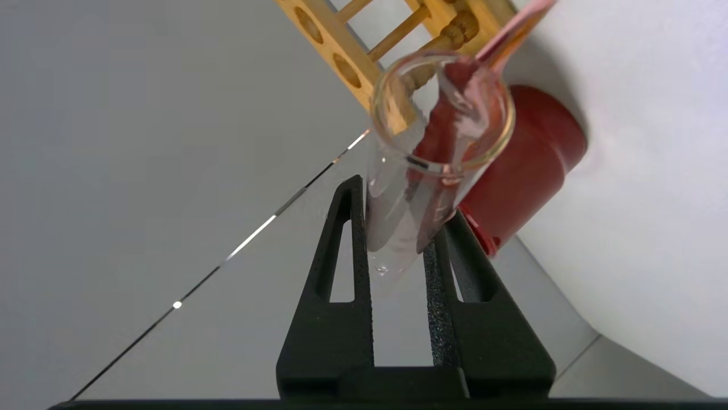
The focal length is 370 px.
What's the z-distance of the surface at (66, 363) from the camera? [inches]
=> The camera is 16.0 inches from the surface at (66, 363).
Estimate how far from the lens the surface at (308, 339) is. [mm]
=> I'd say 75 millimeters.
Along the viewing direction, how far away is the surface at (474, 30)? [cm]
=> Approximately 20.7 centimeters.
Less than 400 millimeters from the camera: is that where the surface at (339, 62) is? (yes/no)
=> Yes.
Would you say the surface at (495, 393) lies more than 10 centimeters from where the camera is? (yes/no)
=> No.
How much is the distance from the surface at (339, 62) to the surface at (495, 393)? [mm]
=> Around 180 millimeters.
